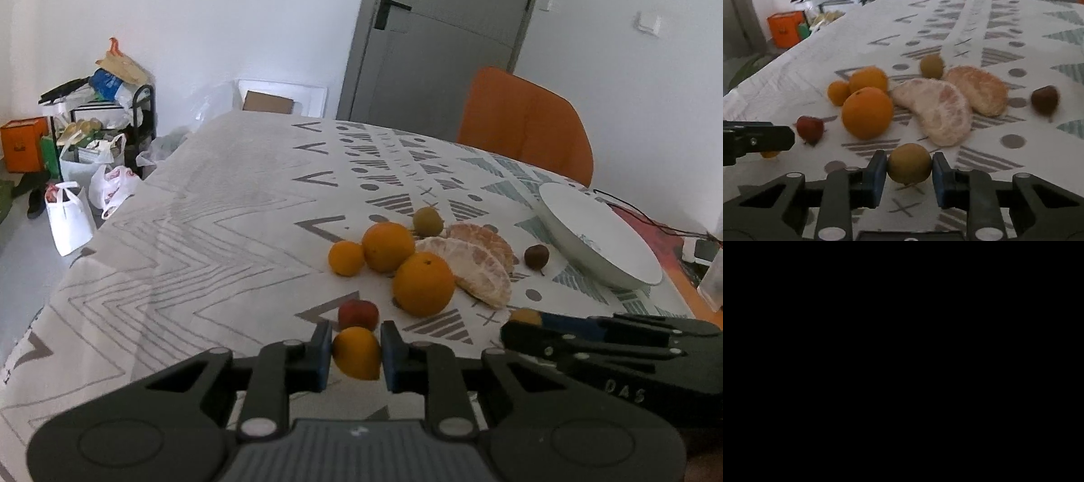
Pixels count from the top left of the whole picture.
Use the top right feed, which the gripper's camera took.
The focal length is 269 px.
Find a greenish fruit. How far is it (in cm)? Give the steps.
Position in the image: (909, 164)
Edge pixels: (908, 185), (911, 143)
Size in the image = √((911 - 908)² + (185 - 143)²) = 42 px
Physical size ≈ 2.1 cm
Depth = focal length · physical size / size in the image = 269 · 2.1 / 42 = 13.4 cm
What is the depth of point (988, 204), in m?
0.071
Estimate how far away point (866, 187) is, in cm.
9.3
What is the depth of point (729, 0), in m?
2.130
